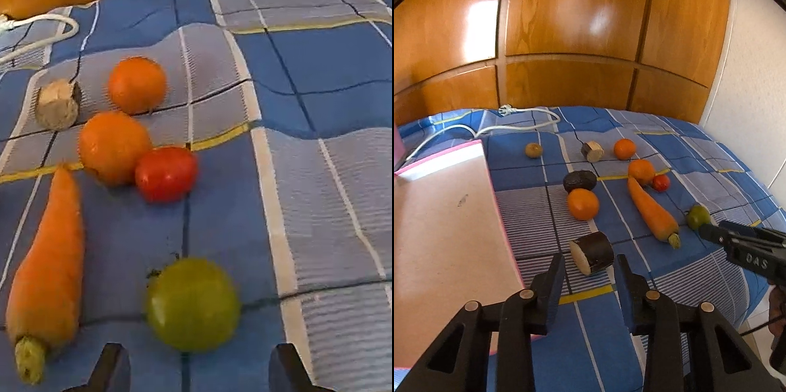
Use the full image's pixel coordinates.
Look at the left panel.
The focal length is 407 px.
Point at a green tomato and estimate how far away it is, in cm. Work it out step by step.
Pixel: (193, 305)
Opposite edges: (168, 265), (217, 347)
Span in the image = √((217 − 168)² + (347 − 265)²) = 96 px
Real span ≈ 3.3 cm
Distance = focal length × real span / span in the image = 407 × 3.3 / 96 = 14.0 cm
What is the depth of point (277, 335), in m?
0.142
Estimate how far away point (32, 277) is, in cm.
15.2
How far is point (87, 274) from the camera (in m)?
0.179
